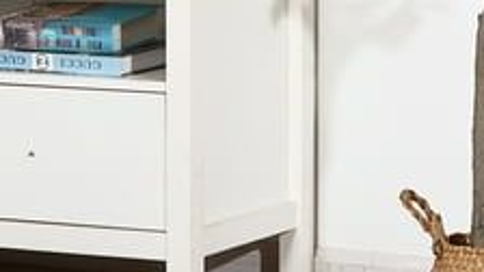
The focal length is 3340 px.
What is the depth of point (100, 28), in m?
5.17
